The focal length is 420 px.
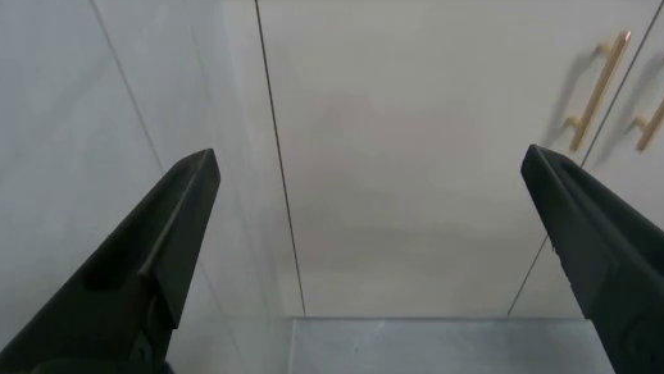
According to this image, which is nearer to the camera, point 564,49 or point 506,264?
point 564,49

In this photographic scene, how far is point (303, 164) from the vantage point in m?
0.50

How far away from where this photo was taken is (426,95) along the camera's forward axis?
430mm

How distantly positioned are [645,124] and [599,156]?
0.200ft

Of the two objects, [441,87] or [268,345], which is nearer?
[441,87]

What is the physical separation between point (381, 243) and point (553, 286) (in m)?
0.36

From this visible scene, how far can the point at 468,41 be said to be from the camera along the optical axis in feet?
1.27

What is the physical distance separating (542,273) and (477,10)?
0.52 metres

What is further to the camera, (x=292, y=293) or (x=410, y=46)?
(x=292, y=293)

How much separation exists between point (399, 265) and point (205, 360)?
0.40 meters

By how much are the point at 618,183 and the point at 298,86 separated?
457mm

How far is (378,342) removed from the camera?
88.7cm

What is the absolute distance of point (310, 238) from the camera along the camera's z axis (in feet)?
2.08

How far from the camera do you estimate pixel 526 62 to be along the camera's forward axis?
0.40 metres

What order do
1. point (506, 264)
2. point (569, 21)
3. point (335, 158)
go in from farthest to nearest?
point (506, 264) > point (335, 158) > point (569, 21)

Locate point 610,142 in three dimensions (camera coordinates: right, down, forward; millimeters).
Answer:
(339, -54, 492)

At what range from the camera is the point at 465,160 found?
504 mm

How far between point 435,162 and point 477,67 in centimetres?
13.4

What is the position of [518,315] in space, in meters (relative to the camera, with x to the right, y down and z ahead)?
(0.380, 0.262, 0.838)

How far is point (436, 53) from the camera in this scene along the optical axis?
39.5 centimetres

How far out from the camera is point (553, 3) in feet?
1.18

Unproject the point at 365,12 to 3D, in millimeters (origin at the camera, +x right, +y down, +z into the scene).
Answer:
(30, -156, 365)

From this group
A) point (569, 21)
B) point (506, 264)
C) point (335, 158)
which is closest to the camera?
point (569, 21)
